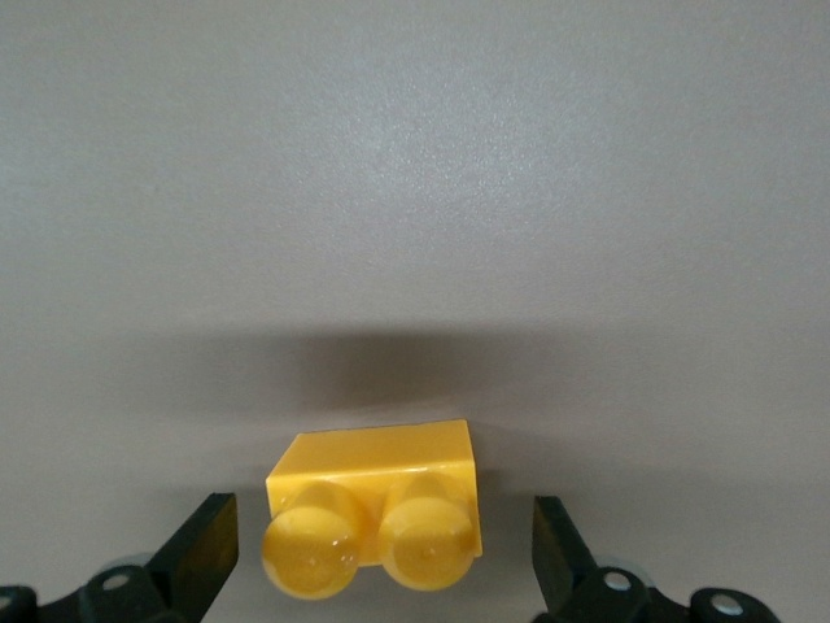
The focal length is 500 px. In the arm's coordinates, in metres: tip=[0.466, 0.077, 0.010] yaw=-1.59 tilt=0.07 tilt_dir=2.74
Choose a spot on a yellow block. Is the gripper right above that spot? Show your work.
Yellow block: pixel (376, 506)
Going straight down, the gripper lands at: (387, 507)
Gap right in the picture ≈ -0.001 m
Gap up in the picture ≈ 0.011 m
Picture right, in the arm's axes = (cos(yaw), sin(yaw)) = (cos(-1.59), sin(-1.59)) = (-0.019, -1.000)
Picture up, in the arm's axes = (-sin(yaw), cos(yaw)) = (1.000, -0.019)
Move = gap right · picture right + gap up · picture up = -0.001 · (-0.019, -1.000) + 0.011 · (1.000, -0.019) = (0.011, 0.001) m
Target = tip + move = (0.466, 0.077) + (0.011, 0.001) = (0.477, 0.078) m
Distance to move = √(0.011² + 0.001²) = 0.011 m
Lined up (within 0.02 m)? 0.011 < 0.02, so yes
